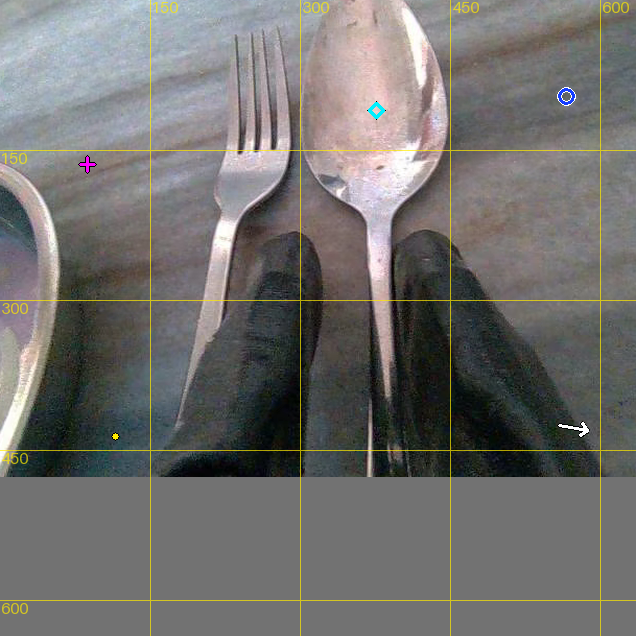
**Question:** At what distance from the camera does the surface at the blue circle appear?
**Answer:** roughly 10.6 centimetres

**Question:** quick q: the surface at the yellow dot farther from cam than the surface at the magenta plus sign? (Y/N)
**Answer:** N

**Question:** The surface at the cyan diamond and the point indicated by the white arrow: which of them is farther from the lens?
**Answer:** the surface at the cyan diamond

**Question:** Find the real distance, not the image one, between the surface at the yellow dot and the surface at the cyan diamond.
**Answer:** roughly 10.6 centimetres

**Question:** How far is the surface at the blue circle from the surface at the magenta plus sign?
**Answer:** roughly 15.0 centimetres

